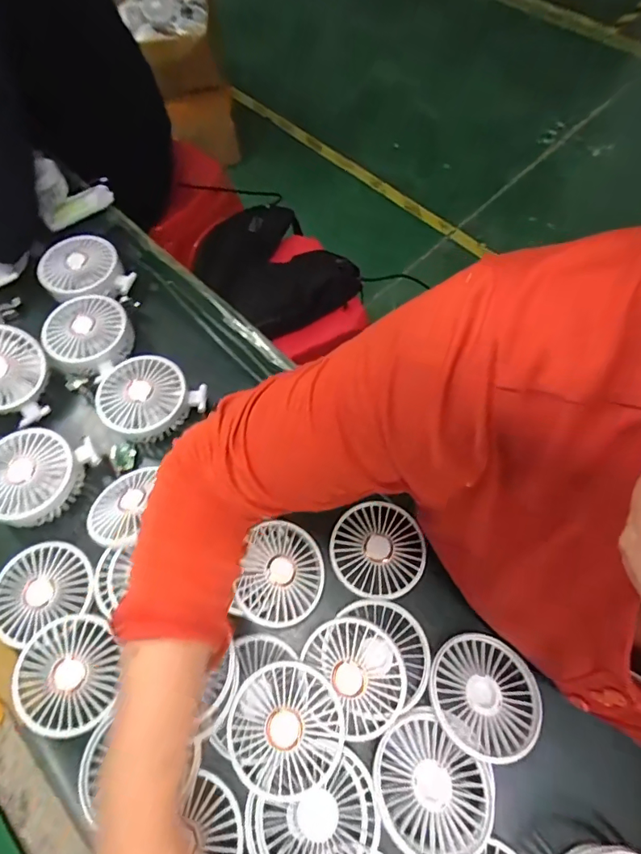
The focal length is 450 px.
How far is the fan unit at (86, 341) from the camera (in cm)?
50.2
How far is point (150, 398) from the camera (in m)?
0.45
